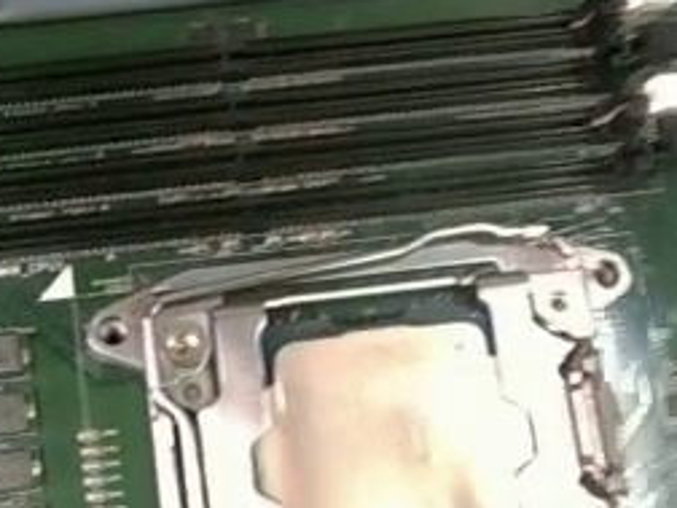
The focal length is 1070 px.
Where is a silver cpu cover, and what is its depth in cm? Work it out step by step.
Position in the image: (423, 444)
Endpoints: (159, 491), (607, 419)
Apparent size = √((607 − 159)² + (491 − 419)²) = 454 px
True size ≈ 8.2 cm
Distance from the camera = focal length × true size / apparent size = 1070 × 8.2 / 454 = 19.3 cm
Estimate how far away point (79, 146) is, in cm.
20.3
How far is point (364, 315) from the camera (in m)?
0.194
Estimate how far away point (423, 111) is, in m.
0.207
